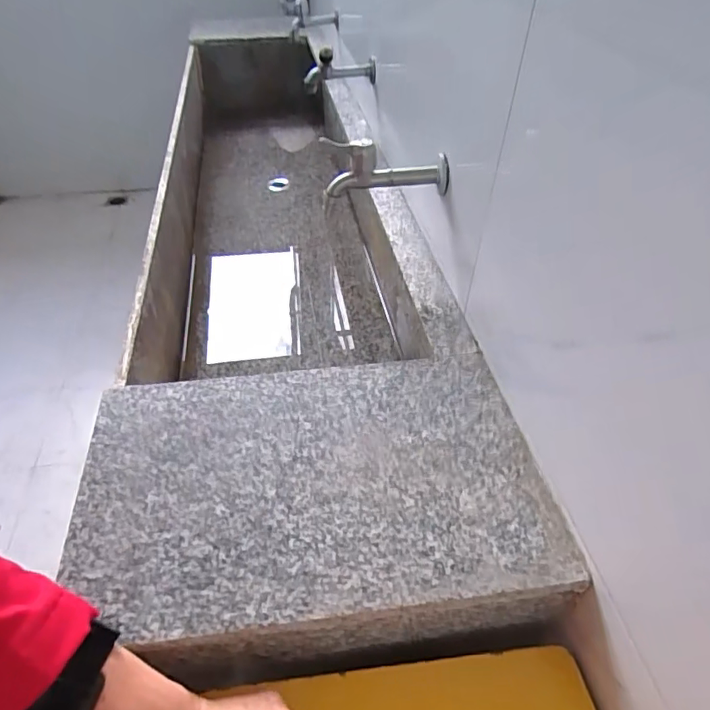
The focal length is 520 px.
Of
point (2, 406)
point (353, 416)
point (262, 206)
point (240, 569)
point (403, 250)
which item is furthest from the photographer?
point (2, 406)

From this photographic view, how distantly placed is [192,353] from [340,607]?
61.4cm

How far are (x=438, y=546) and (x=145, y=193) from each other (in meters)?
2.587

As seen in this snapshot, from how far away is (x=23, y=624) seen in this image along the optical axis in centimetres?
29.2

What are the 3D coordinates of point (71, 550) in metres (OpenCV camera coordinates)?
(-0.221, 0.152, 0.395)

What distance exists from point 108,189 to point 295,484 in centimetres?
252.6

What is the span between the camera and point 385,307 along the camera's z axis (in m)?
0.986

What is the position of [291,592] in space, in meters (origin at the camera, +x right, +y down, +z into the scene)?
(-0.048, 0.176, 0.382)

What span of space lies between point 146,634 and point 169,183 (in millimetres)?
766

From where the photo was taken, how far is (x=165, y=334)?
29.91 inches

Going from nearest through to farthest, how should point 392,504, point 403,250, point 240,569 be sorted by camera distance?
1. point 240,569
2. point 392,504
3. point 403,250

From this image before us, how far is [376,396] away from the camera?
0.524 meters

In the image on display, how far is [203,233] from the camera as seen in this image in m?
1.211

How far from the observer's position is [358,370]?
21.73 inches

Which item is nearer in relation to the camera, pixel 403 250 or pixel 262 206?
pixel 403 250

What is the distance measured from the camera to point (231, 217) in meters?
1.187

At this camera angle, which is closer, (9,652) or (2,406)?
(9,652)

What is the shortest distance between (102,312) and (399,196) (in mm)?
1582

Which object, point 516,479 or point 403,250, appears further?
point 403,250

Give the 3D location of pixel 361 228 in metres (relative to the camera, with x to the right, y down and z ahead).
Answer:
(0.013, -0.278, 1.141)

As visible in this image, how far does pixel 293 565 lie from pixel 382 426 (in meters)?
0.156

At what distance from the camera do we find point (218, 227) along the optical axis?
1.190m

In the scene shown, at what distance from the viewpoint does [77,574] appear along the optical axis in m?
0.385
